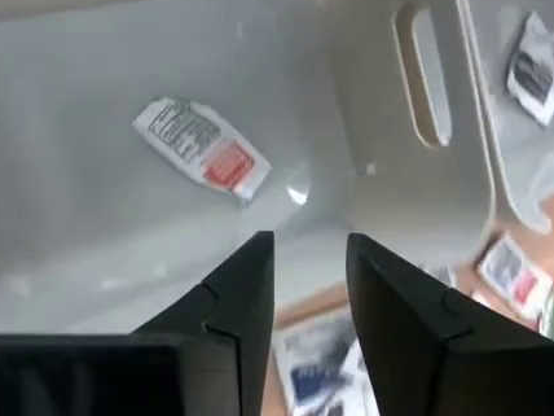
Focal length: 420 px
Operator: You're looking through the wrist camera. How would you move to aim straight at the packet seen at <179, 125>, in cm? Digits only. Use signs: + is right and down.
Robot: (-5, -2)
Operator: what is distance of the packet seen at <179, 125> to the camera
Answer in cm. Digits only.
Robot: 19
